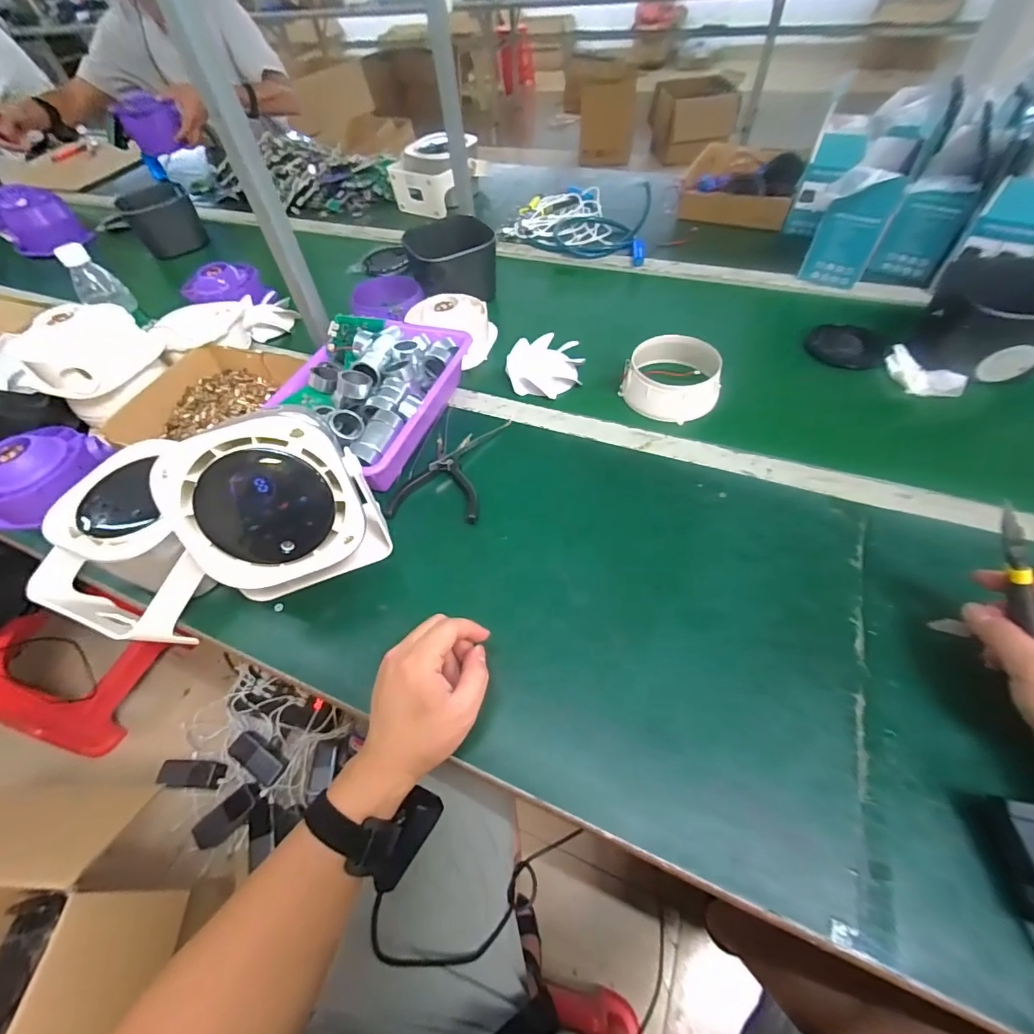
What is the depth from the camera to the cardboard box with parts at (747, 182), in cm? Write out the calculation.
Opposite edges: (683, 178), (794, 193)
Physical span across the view ≈ 22.3 cm
Apparent span = √((794 − 683)² + (193 − 178)²) = 112 px
Focal length ≈ 460 px
Depth = focal length × physical span / apparent span = 460 × 22.3 / 112 = 91.6 cm
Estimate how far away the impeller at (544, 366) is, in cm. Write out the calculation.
Opposite edges: (506, 361), (584, 361)
Physical span across the view ≈ 11.4 cm
Apparent span = 584 − 506 = 78 px
Depth = focal length × physical span / apparent span = 460 × 11.4 / 78 = 67.2 cm
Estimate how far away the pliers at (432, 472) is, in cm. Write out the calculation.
Opposite edges: (385, 506), (478, 506)
Physical span across the view ≈ 11.4 cm
Apparent span = 478 − 385 = 93 px
Depth = focal length × physical span / apparent span = 460 × 11.4 / 93 = 56.4 cm
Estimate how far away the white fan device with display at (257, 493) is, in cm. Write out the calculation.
Opposite edges: (177, 539), (362, 470)
Physical span across the view ≈ 18.1 cm
Apparent span = √((362 − 177)² + (539 − 470)²) = 197 px
Depth = focal length × physical span / apparent span = 460 × 18.1 / 197 = 42.3 cm
